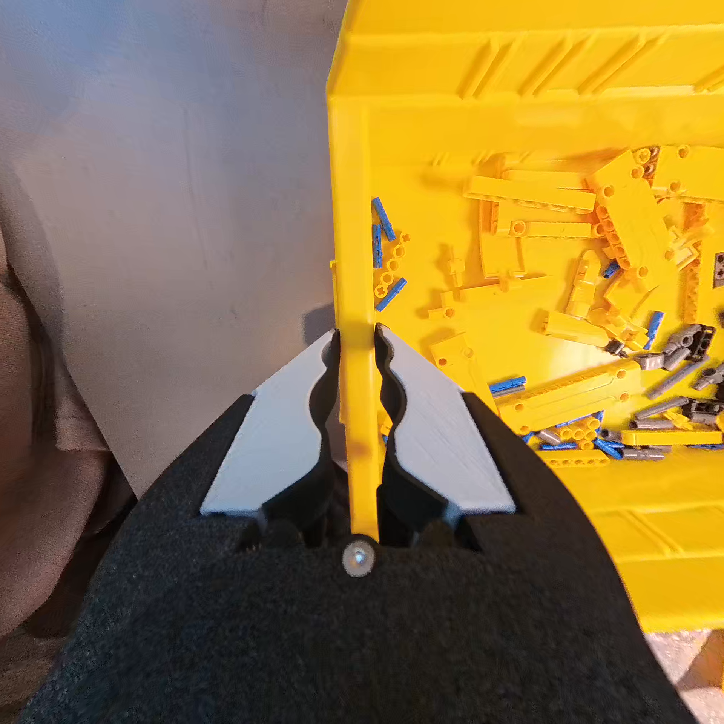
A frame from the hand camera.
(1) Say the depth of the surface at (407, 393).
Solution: ~3.7 in
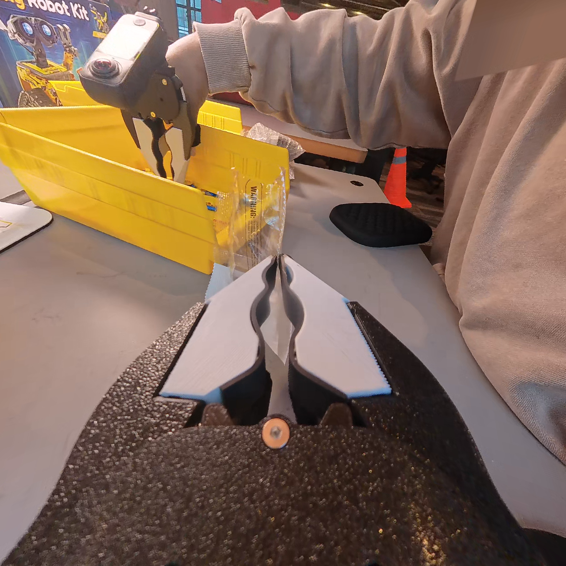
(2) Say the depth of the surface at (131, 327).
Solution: ~8.1 in
